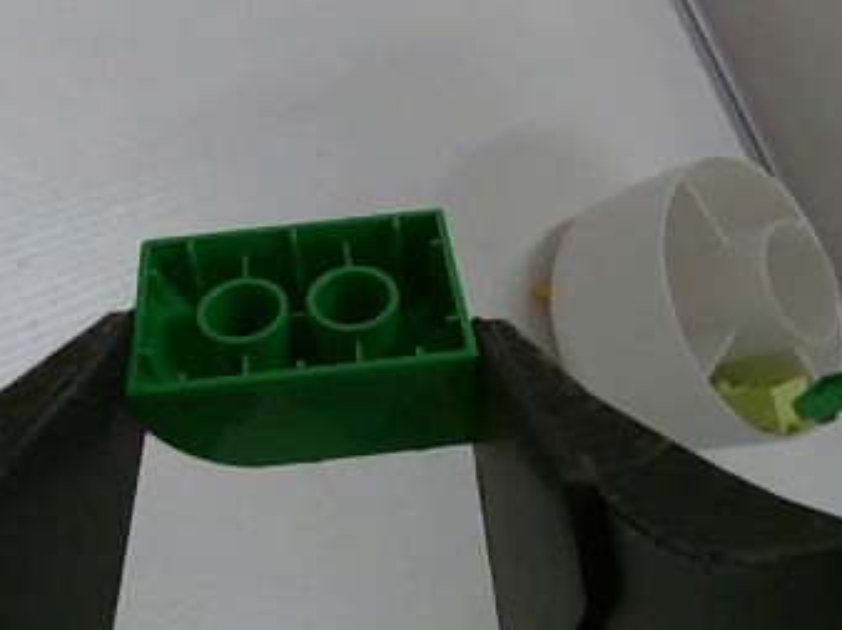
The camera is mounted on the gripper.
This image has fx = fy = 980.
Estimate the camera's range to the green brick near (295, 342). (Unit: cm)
The green brick near (295, 342) sits about 15 cm away.
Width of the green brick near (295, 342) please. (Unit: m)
About 0.05 m, judging by the image.
